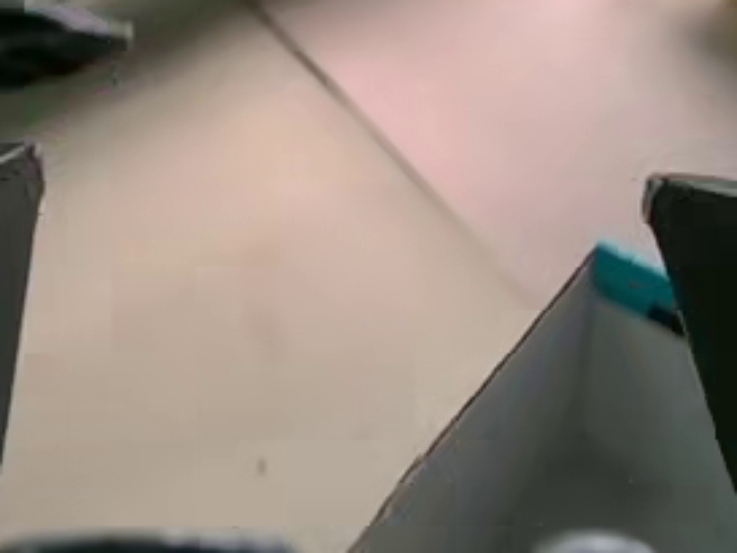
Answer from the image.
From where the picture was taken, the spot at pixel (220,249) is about 39 cm away.
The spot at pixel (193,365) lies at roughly 36 cm from the camera.
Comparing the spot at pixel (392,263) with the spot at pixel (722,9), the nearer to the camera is the spot at pixel (392,263).
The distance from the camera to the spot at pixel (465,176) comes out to 41 cm.
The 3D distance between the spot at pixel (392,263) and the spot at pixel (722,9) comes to 20 cm.
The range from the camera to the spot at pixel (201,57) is 46 cm.
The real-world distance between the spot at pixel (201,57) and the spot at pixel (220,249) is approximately 11 cm.
